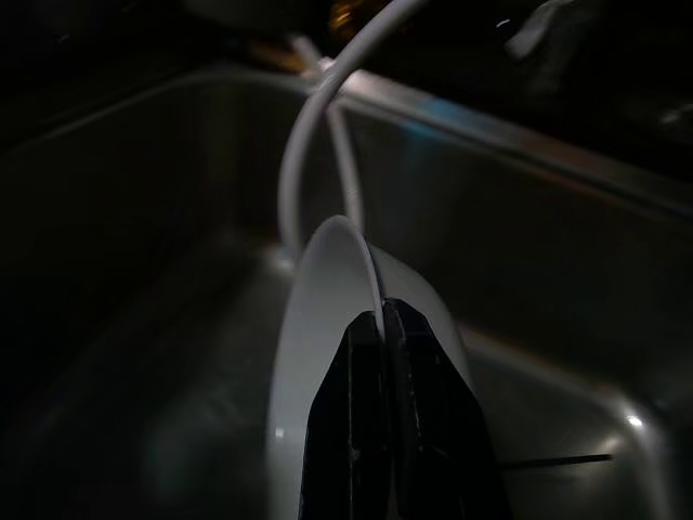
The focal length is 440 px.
What distance separates pixel (x=89, y=30) from the camera? (Unit: centimetres) The depth of pixel (x=89, y=30) is 26.8 centimetres.
I'm trying to figure out if pixel (x=326, y=257) or pixel (x=532, y=92) is closer to the camera. Which? Between pixel (x=326, y=257) and pixel (x=532, y=92), the lens is nearest to pixel (x=326, y=257).
how much further is pixel (x=658, y=106) than pixel (x=325, y=321) from the cam
(Unit: centimetres) Subtracting the depth of pixel (x=325, y=321) from that of pixel (x=658, y=106) gives 12.5 centimetres.
Between pixel (x=89, y=30) and pixel (x=214, y=234), what's the distance? (Unit: centimetres) Pixel (x=214, y=234) lies at a distance from pixel (x=89, y=30) of about 18.6 centimetres.
From this vantage point, how far off is pixel (x=81, y=120)? (Unit: centimetres) Along the camera's viewing axis, pixel (x=81, y=120) is 25.6 centimetres out.
Please report the distance between the lens and pixel (x=214, y=234). (Unit: centimetres) Pixel (x=214, y=234) sits 40.7 centimetres from the camera.
Please estimate how far pixel (x=532, y=92) lies from pixel (x=81, y=120). (Unit: centimetres) Measured in 3D, the distance from pixel (x=532, y=92) to pixel (x=81, y=120) is 30.8 centimetres.
